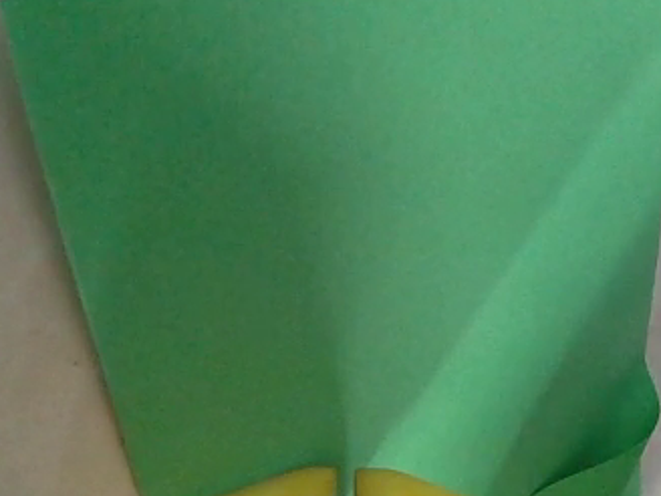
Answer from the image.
Q: Is the distance from the camera to point column 524, row 420 smaller than the distance from the camera to point column 313, row 269?
(a) No
(b) Yes
A: (a)
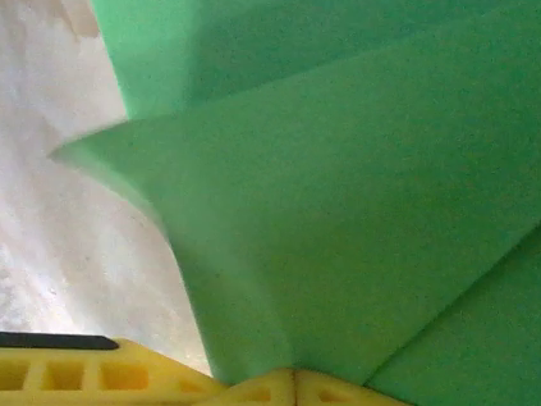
Q: Is the distance from the camera to point column 278, row 159 smaller than the distance from the camera to point column 472, row 54?
(a) Yes
(b) No
A: (b)
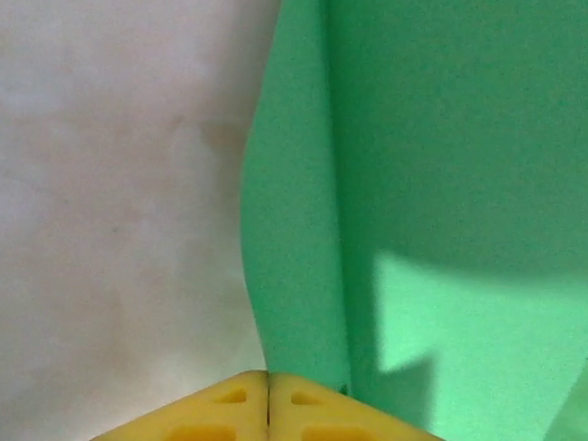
Q: Is the distance from the camera to point column 388, row 360 smaller than the distance from the camera to point column 143, row 140?
(a) No
(b) Yes
A: (a)
